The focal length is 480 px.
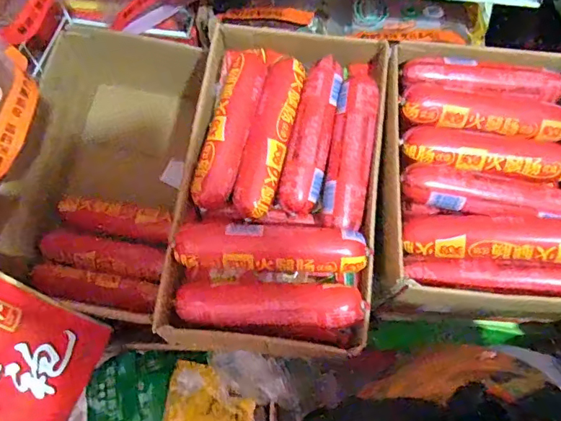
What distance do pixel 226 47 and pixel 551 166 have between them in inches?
14.74

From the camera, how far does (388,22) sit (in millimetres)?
641

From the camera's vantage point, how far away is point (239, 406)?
0.712 metres

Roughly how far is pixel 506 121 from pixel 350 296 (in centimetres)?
24.8

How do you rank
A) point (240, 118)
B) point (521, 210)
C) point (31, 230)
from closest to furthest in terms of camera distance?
1. point (521, 210)
2. point (240, 118)
3. point (31, 230)

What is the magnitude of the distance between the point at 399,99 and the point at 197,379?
1.626ft

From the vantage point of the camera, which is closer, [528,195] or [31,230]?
[528,195]

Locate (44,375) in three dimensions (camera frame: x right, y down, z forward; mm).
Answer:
(-244, 171, 499)

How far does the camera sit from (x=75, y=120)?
25.97 inches

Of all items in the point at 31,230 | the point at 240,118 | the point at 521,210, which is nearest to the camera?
the point at 521,210

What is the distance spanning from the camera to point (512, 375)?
31.9cm

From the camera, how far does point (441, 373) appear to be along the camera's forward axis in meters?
0.363

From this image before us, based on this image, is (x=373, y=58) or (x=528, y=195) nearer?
(x=528, y=195)

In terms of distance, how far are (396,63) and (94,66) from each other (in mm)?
403

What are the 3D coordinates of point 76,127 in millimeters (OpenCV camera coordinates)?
(-280, -114, 662)

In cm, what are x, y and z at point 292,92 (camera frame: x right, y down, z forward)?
(1.3, -12.7, 52.1)

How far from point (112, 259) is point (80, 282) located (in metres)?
0.048

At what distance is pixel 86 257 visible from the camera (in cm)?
61.6

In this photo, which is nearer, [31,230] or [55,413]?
[55,413]

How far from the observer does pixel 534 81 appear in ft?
1.703

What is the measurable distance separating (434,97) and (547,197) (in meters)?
0.149

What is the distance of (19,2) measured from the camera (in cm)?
45.9

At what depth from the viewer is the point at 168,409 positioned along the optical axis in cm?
71.2
